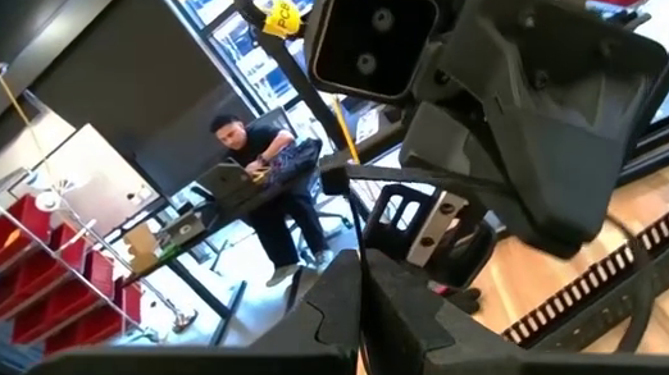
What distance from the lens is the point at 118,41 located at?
10.970 ft

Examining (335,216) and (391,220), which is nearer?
(391,220)

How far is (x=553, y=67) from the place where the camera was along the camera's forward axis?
135mm

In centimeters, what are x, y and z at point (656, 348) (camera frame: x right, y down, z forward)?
(36.1, 18.1, 46.6)

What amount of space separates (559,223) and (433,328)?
50mm

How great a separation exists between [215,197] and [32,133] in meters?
2.042

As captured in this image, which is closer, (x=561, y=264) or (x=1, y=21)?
(x=561, y=264)

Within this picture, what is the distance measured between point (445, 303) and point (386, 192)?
4.75 inches

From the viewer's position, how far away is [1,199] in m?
3.428

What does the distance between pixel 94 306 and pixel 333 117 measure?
3359 millimetres

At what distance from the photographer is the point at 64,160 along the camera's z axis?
3522 mm

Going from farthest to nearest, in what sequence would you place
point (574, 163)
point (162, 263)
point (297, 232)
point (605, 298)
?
point (297, 232) > point (162, 263) > point (605, 298) > point (574, 163)

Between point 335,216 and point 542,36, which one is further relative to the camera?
point 335,216

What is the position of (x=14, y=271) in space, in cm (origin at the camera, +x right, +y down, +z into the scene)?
(-275.5, 72.9, 344.6)

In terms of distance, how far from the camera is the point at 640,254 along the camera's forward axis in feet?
1.730

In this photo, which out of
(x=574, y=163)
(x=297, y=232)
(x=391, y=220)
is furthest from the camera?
(x=297, y=232)

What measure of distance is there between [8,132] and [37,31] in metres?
0.950

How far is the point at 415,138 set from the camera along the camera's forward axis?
16.2 centimetres

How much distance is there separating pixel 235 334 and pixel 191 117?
185.7 cm

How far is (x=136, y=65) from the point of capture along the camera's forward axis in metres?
3.414

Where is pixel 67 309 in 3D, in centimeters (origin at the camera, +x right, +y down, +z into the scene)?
(-229.5, 104.6, 344.7)

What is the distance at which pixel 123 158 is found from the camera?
12.048ft

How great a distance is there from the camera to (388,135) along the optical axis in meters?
1.145
